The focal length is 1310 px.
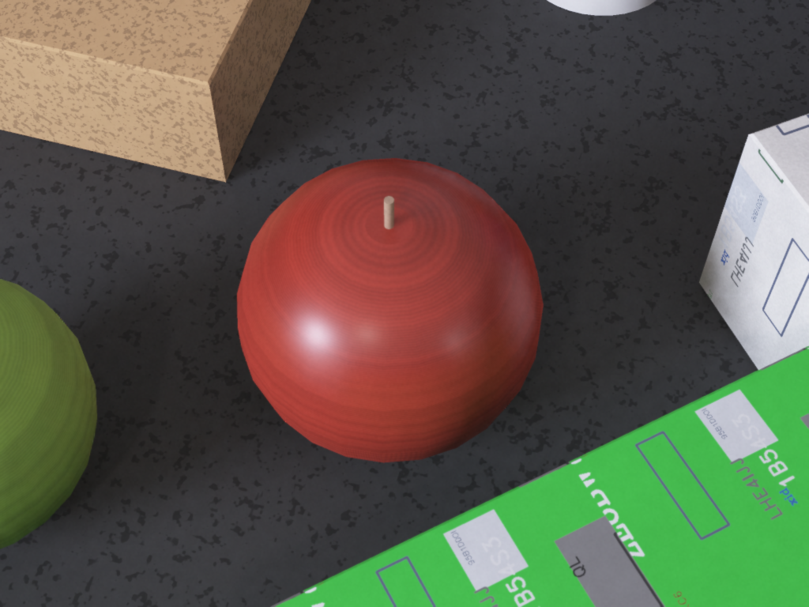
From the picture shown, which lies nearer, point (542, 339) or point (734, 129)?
point (542, 339)

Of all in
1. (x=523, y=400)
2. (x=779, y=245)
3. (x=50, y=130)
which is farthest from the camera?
(x=50, y=130)

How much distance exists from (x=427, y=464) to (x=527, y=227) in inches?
3.65

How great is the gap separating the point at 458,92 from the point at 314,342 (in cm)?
16.4

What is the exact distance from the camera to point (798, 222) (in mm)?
348

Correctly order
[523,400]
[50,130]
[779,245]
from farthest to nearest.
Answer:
[50,130] > [523,400] > [779,245]

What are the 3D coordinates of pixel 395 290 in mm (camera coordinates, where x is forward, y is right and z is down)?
(324, -2, -3)

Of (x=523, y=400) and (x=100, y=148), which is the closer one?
(x=523, y=400)

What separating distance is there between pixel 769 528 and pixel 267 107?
23.8 cm

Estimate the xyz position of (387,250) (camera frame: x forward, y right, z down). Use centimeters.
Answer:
(32.8, -0.4, -1.3)

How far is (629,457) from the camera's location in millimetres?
308

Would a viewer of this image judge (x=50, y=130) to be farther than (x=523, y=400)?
Yes

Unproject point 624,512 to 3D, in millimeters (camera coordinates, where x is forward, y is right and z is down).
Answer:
(300, 51, 48)

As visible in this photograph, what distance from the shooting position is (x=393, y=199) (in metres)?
0.323

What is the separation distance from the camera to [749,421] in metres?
0.314

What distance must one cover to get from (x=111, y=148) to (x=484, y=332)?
0.566 ft

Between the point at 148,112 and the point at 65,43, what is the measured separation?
0.033 metres

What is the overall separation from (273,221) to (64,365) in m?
0.066

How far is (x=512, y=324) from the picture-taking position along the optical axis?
337mm

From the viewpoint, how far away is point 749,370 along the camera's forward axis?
1.309 feet

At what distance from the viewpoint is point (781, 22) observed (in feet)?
1.581

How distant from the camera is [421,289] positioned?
325mm

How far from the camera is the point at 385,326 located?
0.323m
